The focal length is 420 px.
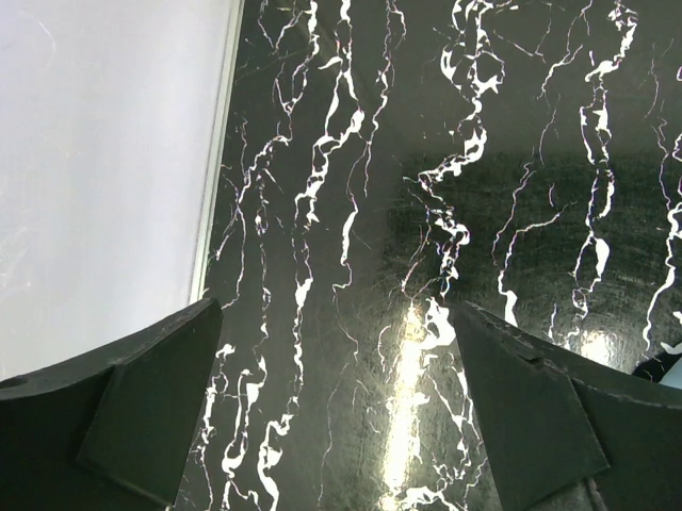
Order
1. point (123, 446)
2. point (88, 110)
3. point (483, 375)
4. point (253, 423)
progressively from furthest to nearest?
point (253, 423) → point (88, 110) → point (483, 375) → point (123, 446)

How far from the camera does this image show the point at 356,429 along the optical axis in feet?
1.176

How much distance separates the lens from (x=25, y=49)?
0.285 metres

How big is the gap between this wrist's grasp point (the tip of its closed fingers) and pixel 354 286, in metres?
0.217

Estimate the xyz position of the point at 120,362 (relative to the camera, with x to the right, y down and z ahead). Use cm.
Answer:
(-4.8, 2.2, 8.8)

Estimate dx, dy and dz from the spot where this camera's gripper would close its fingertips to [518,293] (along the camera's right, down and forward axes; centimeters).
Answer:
(13.7, 0.7, 17.0)

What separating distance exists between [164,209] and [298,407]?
0.234 meters

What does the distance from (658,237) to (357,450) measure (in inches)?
11.20

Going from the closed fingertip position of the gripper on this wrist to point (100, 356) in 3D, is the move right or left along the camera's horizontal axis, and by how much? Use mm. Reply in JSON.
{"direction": "left", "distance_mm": 53}

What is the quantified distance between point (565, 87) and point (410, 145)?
12.4cm

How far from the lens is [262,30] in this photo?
41.4 centimetres

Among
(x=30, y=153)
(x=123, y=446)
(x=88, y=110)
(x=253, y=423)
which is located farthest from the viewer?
(x=253, y=423)

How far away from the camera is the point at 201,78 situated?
43.3 cm

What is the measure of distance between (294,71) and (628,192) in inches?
11.90

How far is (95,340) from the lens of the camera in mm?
363

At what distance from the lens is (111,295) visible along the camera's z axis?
1.220 ft

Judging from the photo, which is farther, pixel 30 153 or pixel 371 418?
pixel 371 418

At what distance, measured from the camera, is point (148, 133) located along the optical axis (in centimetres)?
38.7

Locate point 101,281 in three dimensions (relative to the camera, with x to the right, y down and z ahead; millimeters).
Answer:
(-211, 19, 361)

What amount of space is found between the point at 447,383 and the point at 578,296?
0.119 meters

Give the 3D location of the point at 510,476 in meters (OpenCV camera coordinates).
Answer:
(0.042, 0.054, 0.103)

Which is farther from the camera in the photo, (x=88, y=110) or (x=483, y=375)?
(x=88, y=110)

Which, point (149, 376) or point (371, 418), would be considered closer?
point (149, 376)

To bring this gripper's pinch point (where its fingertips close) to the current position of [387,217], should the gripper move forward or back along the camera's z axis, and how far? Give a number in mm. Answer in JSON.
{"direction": "forward", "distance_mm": 209}

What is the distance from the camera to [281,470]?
38.1 cm

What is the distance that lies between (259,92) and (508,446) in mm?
394

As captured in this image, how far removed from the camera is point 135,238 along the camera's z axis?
0.388m
